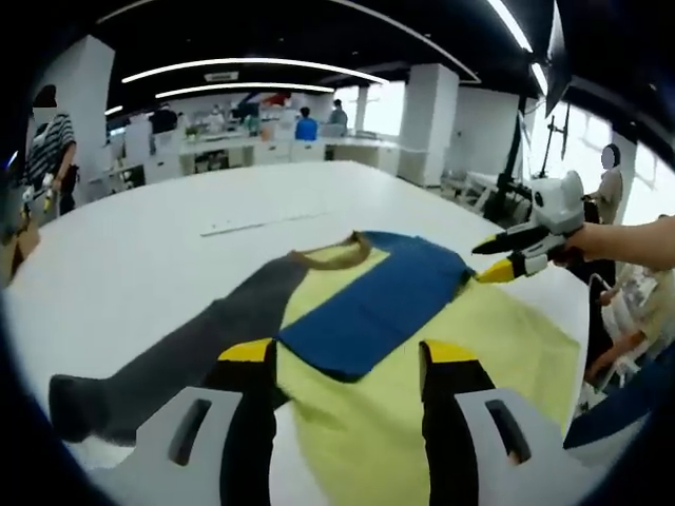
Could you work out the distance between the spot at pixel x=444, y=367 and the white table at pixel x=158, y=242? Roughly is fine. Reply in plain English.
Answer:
The direct distance between the spot at pixel x=444, y=367 and the white table at pixel x=158, y=242 works out to 18 in.
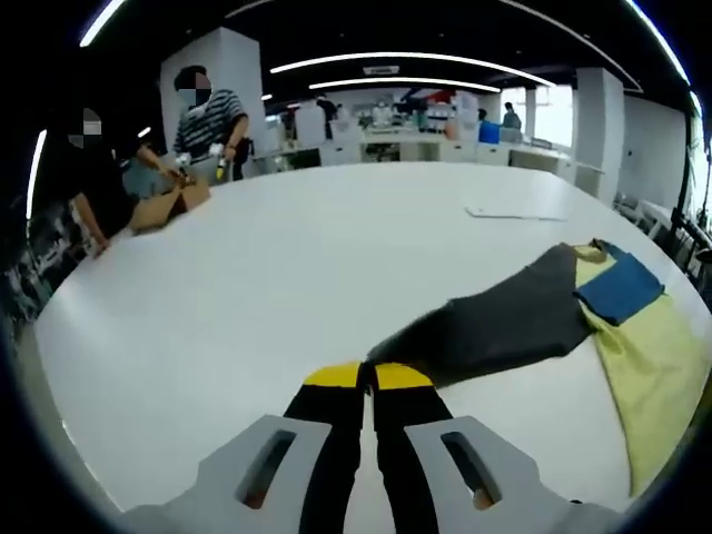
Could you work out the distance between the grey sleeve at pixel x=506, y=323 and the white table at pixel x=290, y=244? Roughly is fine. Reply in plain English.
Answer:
The direct distance between the grey sleeve at pixel x=506, y=323 and the white table at pixel x=290, y=244 works out to 14 in.
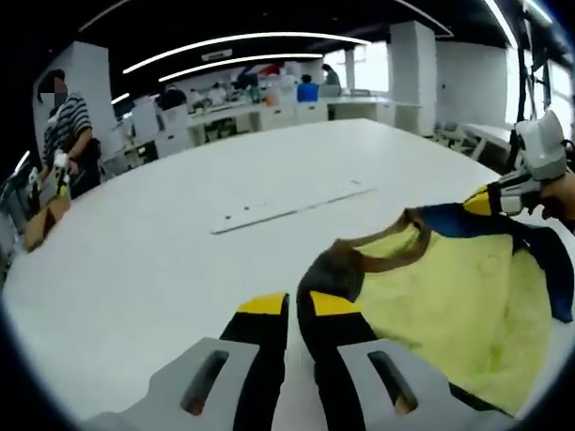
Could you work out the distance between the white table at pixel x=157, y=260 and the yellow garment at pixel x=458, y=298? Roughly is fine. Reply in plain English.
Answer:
The direct distance between the white table at pixel x=157, y=260 and the yellow garment at pixel x=458, y=298 works out to 15 in.
